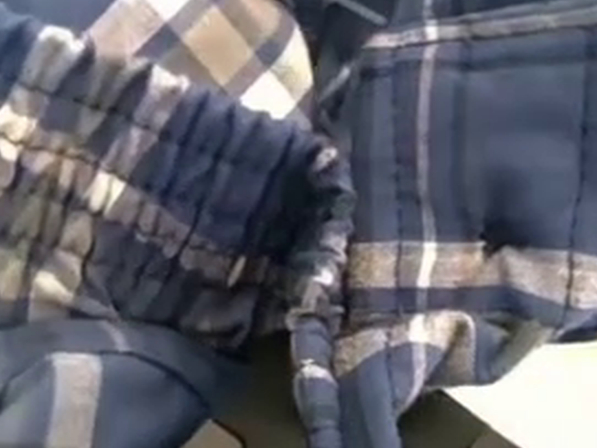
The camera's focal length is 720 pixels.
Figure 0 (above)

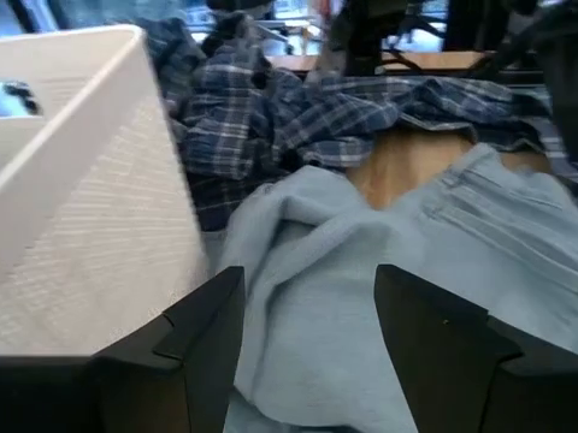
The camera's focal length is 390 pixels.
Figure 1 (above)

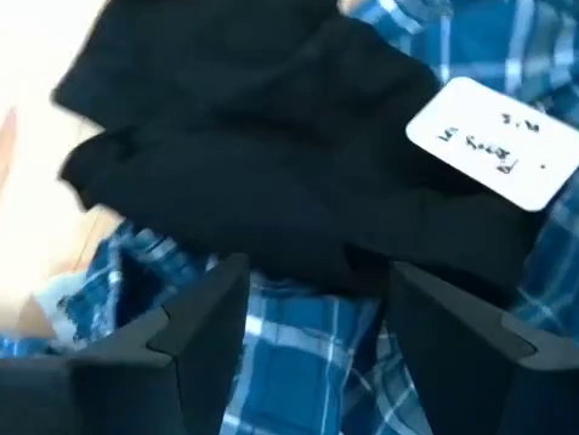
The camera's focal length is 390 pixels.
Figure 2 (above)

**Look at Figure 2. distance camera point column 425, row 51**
About 18.1 cm

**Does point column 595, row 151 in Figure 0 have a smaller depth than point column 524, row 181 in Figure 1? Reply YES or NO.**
YES

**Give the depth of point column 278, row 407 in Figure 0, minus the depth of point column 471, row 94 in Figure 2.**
-8.7 cm

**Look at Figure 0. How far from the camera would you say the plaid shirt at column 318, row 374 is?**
About 7.9 cm

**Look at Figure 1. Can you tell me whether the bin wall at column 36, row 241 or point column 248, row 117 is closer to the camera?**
The bin wall at column 36, row 241

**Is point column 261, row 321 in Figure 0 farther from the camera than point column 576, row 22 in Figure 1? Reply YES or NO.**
NO

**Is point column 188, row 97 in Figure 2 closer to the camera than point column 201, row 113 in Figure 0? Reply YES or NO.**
NO

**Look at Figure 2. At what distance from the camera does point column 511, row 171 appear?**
About 14.7 cm

